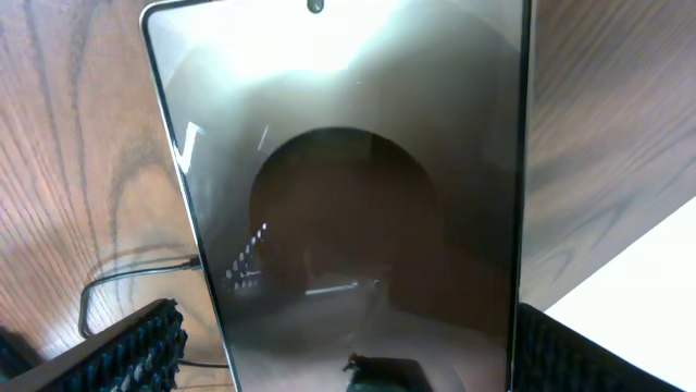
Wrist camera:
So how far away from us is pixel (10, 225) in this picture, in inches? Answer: 10.4
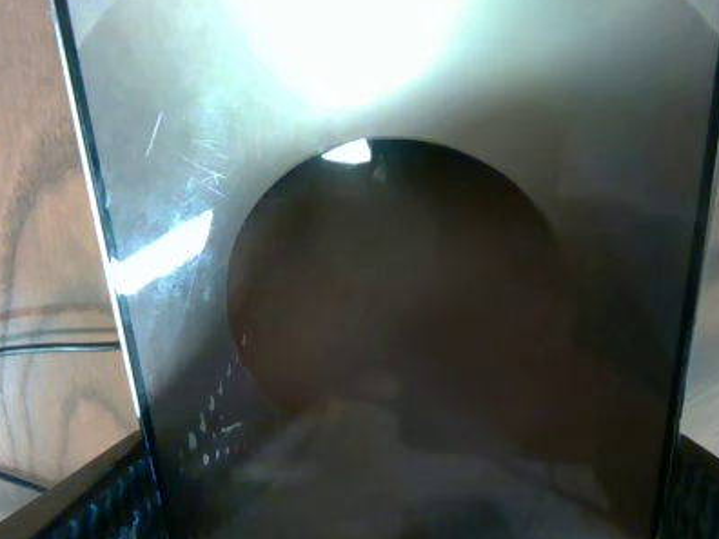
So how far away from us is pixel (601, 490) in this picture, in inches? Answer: 3.4
